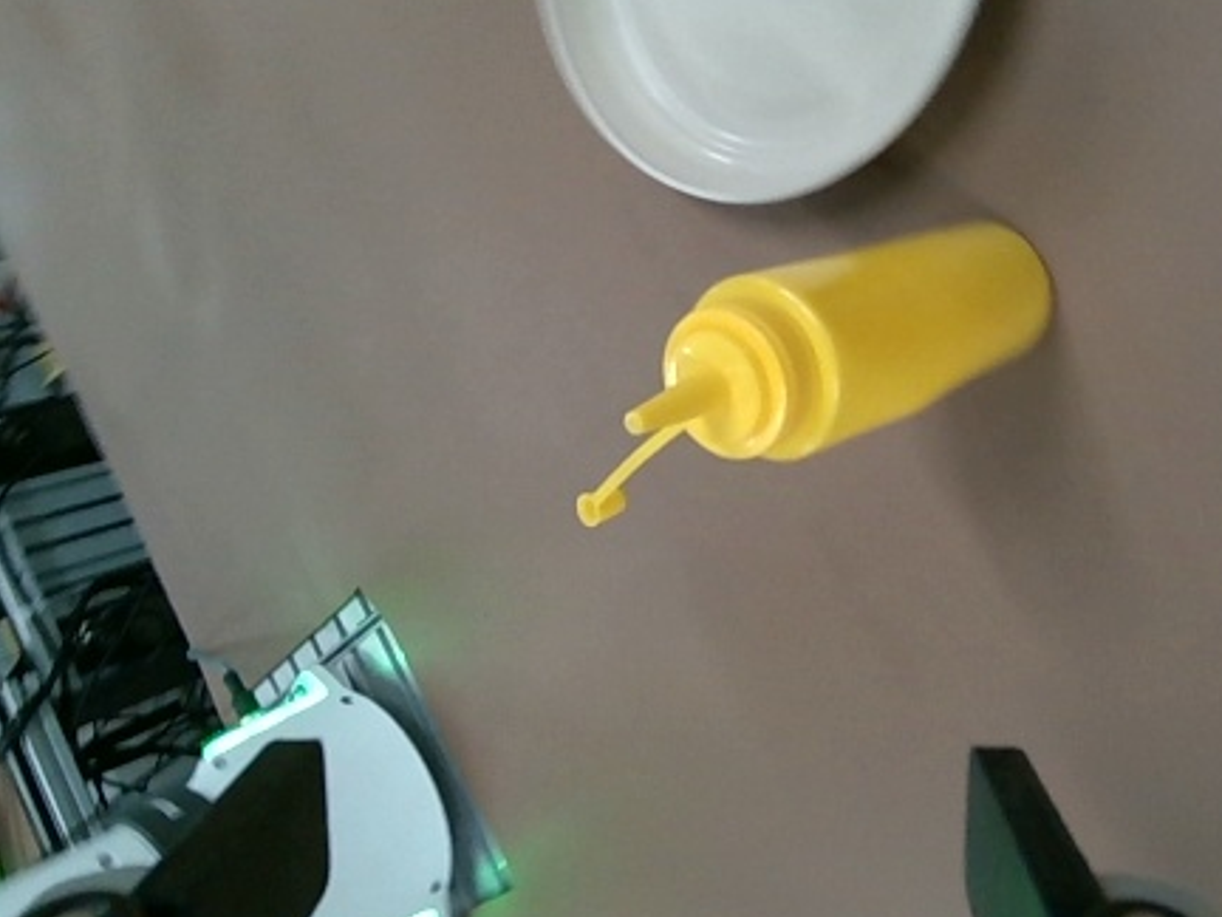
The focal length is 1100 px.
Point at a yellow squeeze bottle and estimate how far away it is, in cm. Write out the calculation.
Location: (807, 355)
Edge pixels: (772, 270), (829, 445)
Apparent size = sqrt((829 - 772)**2 + (445 - 270)**2) = 184 px
Physical size ~ 4.4 cm
Distance from the camera = focal length * physical size / apparent size = 1100 * 4.4 / 184 = 26.3 cm
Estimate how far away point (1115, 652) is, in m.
0.366
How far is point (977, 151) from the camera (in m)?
0.367
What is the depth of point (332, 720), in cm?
64.4
